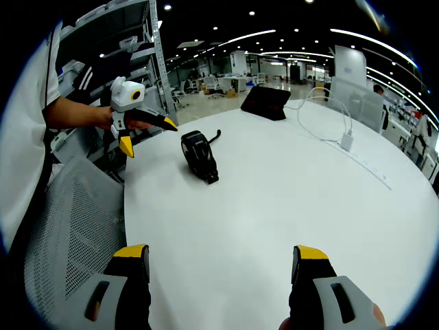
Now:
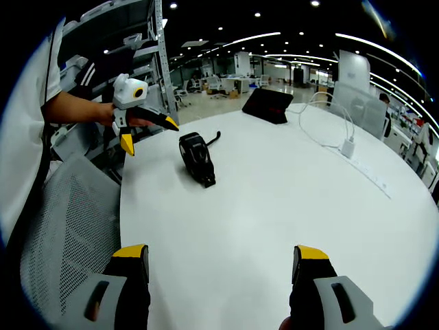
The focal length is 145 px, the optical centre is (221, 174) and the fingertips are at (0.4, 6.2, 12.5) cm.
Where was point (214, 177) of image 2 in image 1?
[217, 173]
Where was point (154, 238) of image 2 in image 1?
[156, 238]
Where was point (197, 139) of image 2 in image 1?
[199, 137]
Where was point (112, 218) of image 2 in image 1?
[116, 219]
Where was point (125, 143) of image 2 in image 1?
[125, 146]
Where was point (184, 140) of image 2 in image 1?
[186, 138]
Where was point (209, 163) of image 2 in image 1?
[212, 160]
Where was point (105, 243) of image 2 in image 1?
[110, 244]
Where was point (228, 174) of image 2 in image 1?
[230, 172]
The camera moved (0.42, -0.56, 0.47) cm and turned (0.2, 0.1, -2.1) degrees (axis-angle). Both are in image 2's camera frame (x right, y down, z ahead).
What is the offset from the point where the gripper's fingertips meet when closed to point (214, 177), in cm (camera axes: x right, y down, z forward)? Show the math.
Match in image 1: (217, 173)
Lens distortion: small
Corrected for the turn = (217, 173) rotated by (-0.2, -0.1, 2.1) degrees = (217, 173)
Disparity in y = 173 - 177 = -4 px, too small to triangulate
Depth by eye ≈ 28.5 cm
Right of the camera = (x - centre x) · depth / focal length = (214 - 221) · 28.5 / 145 = -1.4 cm
Down from the camera = (y - centre y) · depth / focal length = (177 - 174) · 28.5 / 145 = 0.6 cm
Offset = (right, down, depth) - fingertips = (-1.4, 0.6, 28.5) - (0.4, 6.2, 12.5) = (-1.8, -5.6, 16.0) cm
Would the fingertips close on that exact spot? no
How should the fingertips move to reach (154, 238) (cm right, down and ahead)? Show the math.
Match in image 1: (156, 238)
Lens distortion: too large to triangulate
Depth by eye ≈ 19.9 cm
Right of the camera ≈ -10.7 cm
Down from the camera ≈ 10.2 cm
Offset = (right, down, depth) - fingertips = (-10.7, 10.2, 19.9) - (0.4, 6.2, 12.5) = (-11.1, 4.0, 7.4) cm
Would the fingertips close on that exact spot? no
